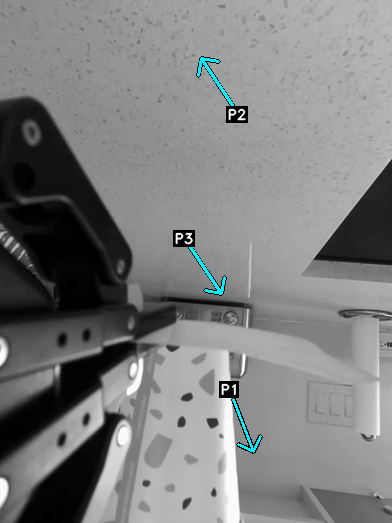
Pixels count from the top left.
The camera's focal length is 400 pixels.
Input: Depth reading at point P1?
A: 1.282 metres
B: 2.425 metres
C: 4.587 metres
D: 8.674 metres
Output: A
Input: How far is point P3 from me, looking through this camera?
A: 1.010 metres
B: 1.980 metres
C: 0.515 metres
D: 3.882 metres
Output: A
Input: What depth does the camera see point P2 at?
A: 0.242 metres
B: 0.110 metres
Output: A
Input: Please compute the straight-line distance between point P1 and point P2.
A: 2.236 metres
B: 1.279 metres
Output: B
